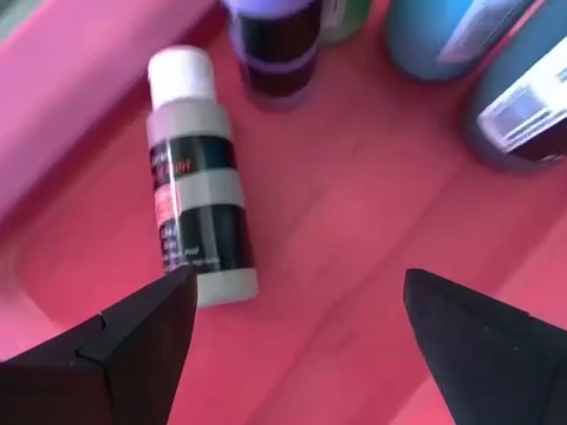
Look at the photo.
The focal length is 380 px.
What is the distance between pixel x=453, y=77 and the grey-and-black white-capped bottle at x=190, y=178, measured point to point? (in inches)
About 4.8 inches.

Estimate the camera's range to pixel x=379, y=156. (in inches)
About 6.7 inches.

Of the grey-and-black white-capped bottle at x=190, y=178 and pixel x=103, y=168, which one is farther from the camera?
Pixel x=103, y=168.

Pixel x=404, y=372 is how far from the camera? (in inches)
About 6.1 inches.

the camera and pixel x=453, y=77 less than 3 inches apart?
No.

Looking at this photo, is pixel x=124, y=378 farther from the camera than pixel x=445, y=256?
No.

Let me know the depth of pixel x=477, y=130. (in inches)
About 6.2 inches.

